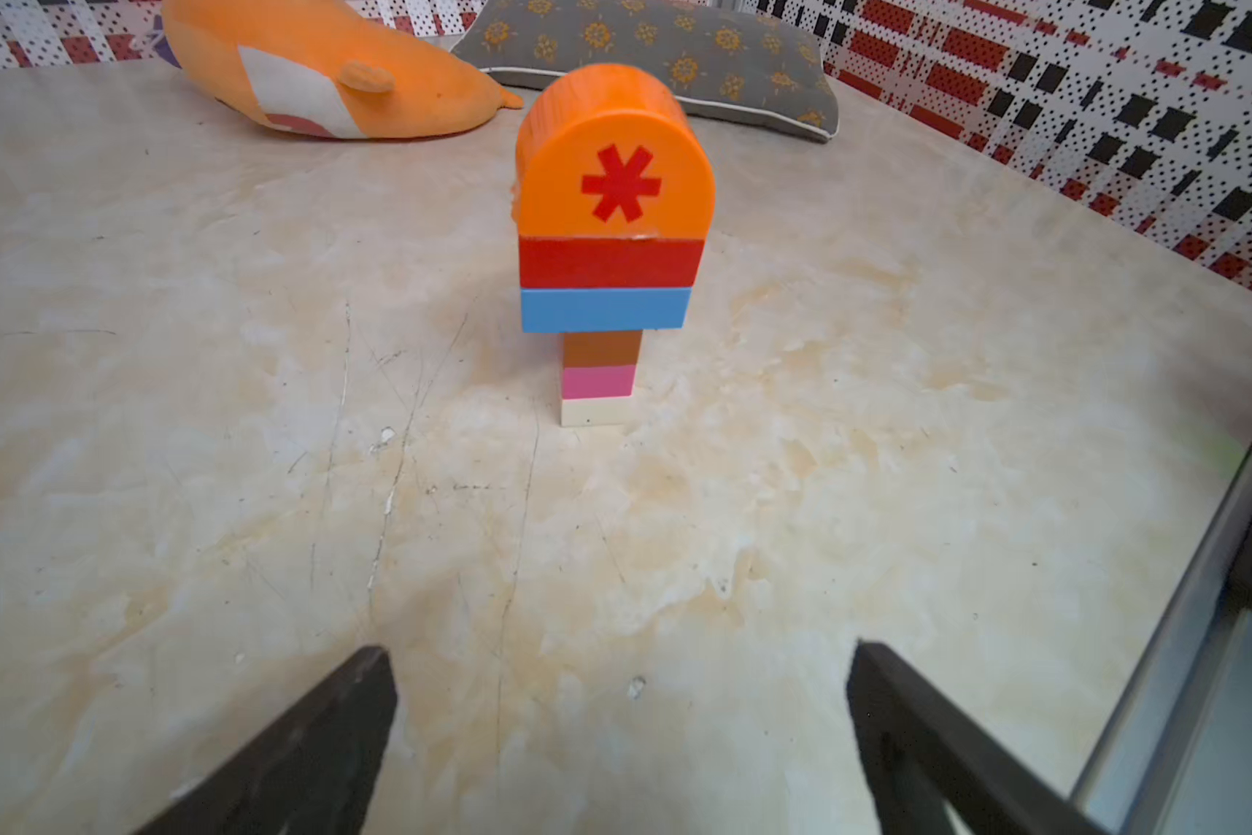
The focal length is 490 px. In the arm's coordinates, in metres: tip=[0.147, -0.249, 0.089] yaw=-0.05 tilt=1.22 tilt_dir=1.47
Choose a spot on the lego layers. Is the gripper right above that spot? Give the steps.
Lego layers: at (612, 285)
Spot straight below the gripper: (583, 749)
Offset right in the image ≈ -0.003 m
Offset up in the image ≈ 0.116 m
Image right, in the arm's axes = (cos(yaw), sin(yaw)) = (cos(-0.05), sin(-0.05)) = (0.999, -0.050)
Image up, in the arm's axes = (-sin(yaw), cos(yaw)) = (0.050, 0.999)
Move = offset right × image right + offset up × image up = -0.003 × (0.999, -0.050) + 0.116 × (0.050, 0.999) = (0.003, 0.116) m
Goal = tip + move = (0.147, -0.249) + (0.003, 0.116) = (0.150, -0.133) m
Length of the move = √(0.003² + 0.116²) = 0.116 m
Lined up (within 0.02 m)? 0.116 ≥ 0.02, so no
